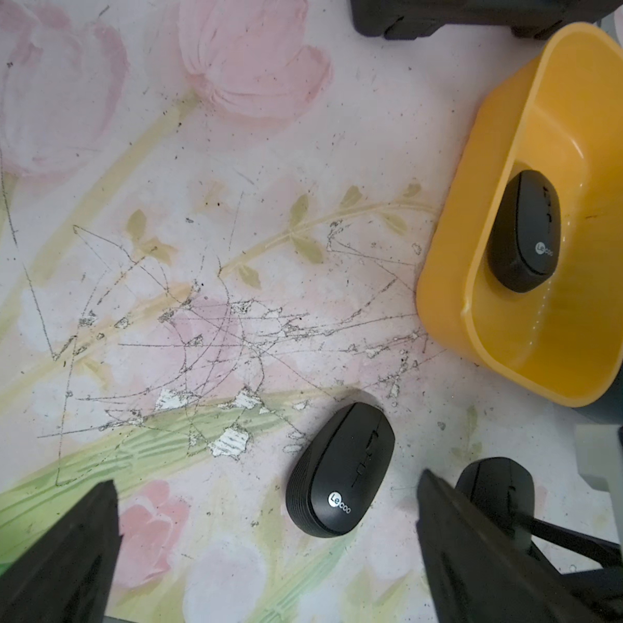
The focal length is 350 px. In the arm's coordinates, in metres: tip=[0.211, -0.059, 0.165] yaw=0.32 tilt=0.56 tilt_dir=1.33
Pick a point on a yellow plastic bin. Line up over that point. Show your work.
Yellow plastic bin: pixel (576, 120)
Spot straight below the gripper: (202, 381)
Offset right in the image ≈ 0.329 m
Offset up in the image ≈ 0.202 m
Image right, in the arm's axes = (cos(yaw), sin(yaw)) = (cos(0.32), sin(0.32)) = (0.949, 0.315)
Image up, in the arm's axes = (-sin(yaw), cos(yaw)) = (-0.315, 0.949)
Move = offset right × image right + offset up × image up = 0.329 × (0.949, 0.315) + 0.202 × (-0.315, 0.949) = (0.249, 0.295) m
Target = tip + move = (0.211, -0.059) + (0.249, 0.295) = (0.460, 0.236) m
Length of the move = √(0.249² + 0.295²) = 0.386 m
Lined up to begin with (within 0.02 m)? 0.386 ≥ 0.02, so no
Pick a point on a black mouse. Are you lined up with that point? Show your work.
Black mouse: pixel (337, 474)
Spot straight below the gripper: (202, 381)
Offset right in the image ≈ 0.088 m
Offset up in the image ≈ -0.061 m
Image right, in the arm's axes = (cos(yaw), sin(yaw)) = (cos(0.32), sin(0.32)) = (0.949, 0.315)
Image up, in the arm's axes = (-sin(yaw), cos(yaw)) = (-0.315, 0.949)
Move = offset right × image right + offset up × image up = 0.088 × (0.949, 0.315) + (-0.061) × (-0.315, 0.949) = (0.103, -0.030) m
Target = tip + move = (0.211, -0.059) + (0.103, -0.030) = (0.314, -0.089) m
Length of the move = √(0.103² + (-0.030)²) = 0.107 m
Lined up (within 0.02 m)? 0.107 ≥ 0.02, so no
